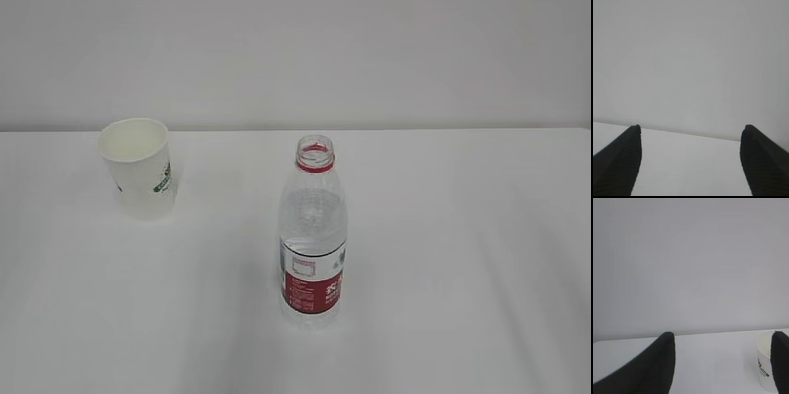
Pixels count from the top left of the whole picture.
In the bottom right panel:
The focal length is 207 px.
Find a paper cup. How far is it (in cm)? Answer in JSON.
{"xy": [766, 367], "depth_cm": 41.8}
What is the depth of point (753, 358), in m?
0.540
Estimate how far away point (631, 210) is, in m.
0.466
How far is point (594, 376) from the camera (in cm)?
51.8
